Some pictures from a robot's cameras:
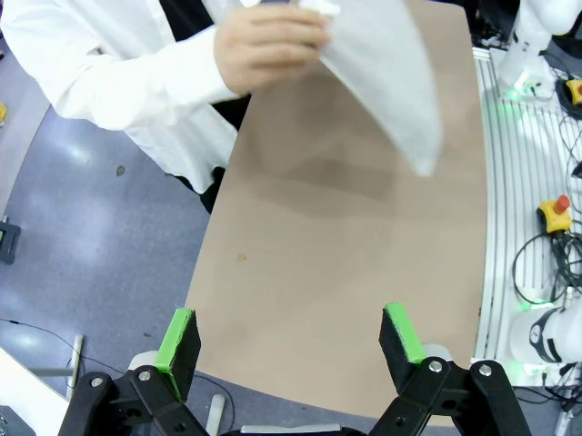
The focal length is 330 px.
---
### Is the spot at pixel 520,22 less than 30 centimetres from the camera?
no

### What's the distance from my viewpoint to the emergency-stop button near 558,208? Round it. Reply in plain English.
Depth: 63 centimetres.

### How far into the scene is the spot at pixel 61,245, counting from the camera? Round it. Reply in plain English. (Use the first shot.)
It's roughly 196 centimetres from the lens.

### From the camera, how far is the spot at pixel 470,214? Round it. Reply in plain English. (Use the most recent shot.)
Approximately 62 centimetres.

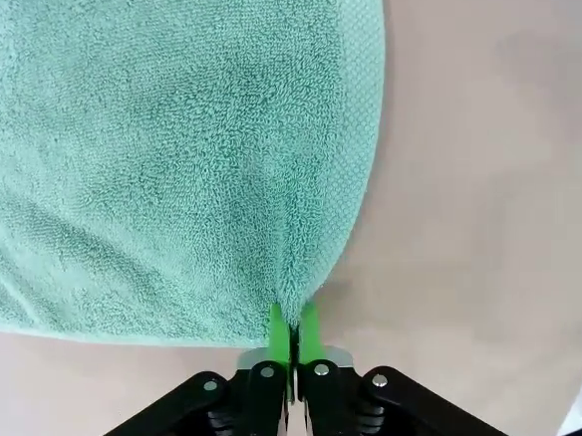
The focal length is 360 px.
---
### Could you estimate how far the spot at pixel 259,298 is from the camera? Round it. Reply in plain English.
About 16 centimetres from the camera.

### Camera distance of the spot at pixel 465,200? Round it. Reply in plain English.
Maybe 15 centimetres.

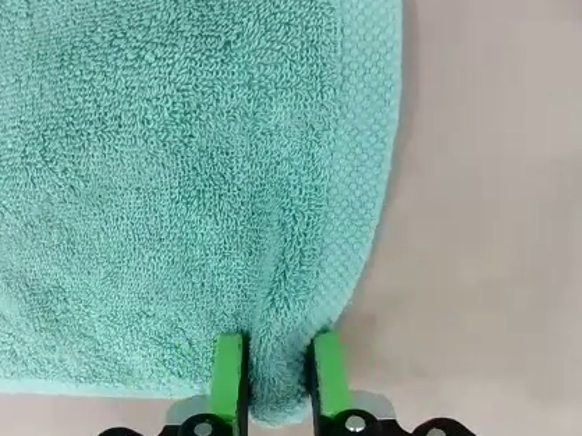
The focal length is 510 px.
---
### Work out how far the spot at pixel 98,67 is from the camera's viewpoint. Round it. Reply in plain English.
13 centimetres from the camera.

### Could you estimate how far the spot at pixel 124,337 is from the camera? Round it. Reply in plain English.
I'd estimate 16 centimetres.

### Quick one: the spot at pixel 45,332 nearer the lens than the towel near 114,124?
no

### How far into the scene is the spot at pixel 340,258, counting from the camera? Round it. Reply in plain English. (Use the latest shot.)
The camera is 15 centimetres from the spot at pixel 340,258.

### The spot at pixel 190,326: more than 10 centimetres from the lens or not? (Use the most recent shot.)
yes

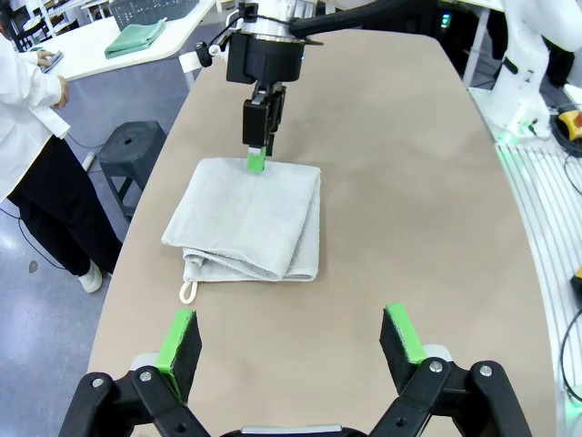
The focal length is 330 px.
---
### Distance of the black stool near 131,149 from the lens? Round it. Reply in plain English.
127 centimetres or so.

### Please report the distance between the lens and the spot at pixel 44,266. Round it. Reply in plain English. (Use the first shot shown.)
194 centimetres from the camera.

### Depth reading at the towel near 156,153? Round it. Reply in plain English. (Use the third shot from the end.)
Maybe 14 centimetres.

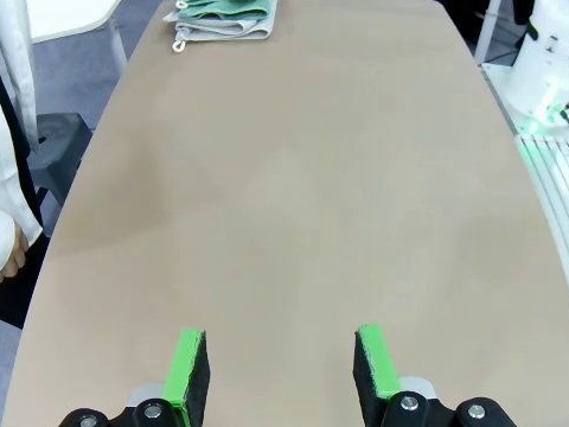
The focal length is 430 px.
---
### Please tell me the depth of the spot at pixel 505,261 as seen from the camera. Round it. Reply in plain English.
Approximately 43 centimetres.

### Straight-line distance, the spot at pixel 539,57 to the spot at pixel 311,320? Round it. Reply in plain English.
It's about 68 centimetres.

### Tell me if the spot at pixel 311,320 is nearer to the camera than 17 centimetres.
no

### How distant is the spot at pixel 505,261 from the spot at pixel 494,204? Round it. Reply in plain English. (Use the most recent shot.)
Estimated: 8 centimetres.

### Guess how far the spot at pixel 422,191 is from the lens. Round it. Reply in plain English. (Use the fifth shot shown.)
About 49 centimetres.

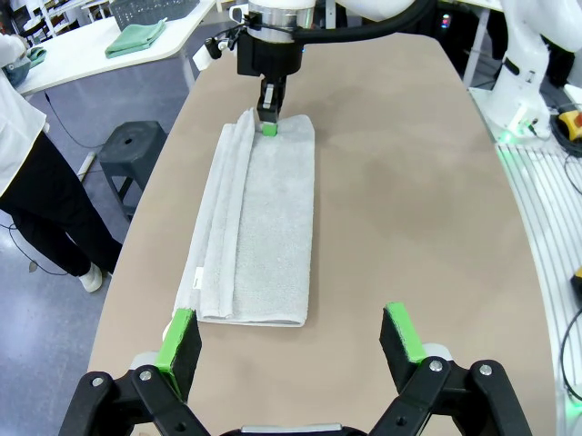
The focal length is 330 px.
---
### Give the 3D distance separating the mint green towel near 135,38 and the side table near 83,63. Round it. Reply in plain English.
It comes to 22 centimetres.

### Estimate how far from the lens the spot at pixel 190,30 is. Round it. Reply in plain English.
Depth: 90 centimetres.

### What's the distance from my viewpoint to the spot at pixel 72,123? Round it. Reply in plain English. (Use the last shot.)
The camera is 219 centimetres from the spot at pixel 72,123.

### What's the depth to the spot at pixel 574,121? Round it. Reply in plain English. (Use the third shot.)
About 14 centimetres from the camera.

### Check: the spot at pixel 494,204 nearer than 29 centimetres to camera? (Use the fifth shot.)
no

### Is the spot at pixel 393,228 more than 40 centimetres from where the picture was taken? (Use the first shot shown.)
yes

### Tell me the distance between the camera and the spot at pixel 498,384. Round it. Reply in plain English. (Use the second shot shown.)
Looks like 18 centimetres.

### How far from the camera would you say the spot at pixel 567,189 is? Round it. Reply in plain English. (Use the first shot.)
Approximately 71 centimetres.

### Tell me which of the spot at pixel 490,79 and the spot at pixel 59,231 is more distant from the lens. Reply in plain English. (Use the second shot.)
The spot at pixel 59,231 is further away.

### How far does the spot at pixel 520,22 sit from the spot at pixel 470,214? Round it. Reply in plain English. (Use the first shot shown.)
About 62 centimetres.

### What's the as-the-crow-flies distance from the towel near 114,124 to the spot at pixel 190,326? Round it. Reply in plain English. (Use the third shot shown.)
They're about 7 centimetres apart.

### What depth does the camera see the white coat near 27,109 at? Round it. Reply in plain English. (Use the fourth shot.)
It's 62 centimetres away.

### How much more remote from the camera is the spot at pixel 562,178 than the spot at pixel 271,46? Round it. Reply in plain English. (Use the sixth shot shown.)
About 25 centimetres.

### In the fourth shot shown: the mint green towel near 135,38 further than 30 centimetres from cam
yes

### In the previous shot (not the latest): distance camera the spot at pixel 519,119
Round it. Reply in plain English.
That's 77 centimetres.

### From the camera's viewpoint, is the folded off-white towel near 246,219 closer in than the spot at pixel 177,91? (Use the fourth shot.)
yes

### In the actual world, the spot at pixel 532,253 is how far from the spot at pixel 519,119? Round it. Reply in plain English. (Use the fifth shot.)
The distance is about 45 centimetres.

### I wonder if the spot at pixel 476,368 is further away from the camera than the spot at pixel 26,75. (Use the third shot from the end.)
no

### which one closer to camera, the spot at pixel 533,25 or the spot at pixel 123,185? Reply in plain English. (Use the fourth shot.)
The spot at pixel 533,25 sits closer.

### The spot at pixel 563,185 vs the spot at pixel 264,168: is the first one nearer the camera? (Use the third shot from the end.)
no

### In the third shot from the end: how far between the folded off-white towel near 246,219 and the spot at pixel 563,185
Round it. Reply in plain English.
The distance is about 78 centimetres.

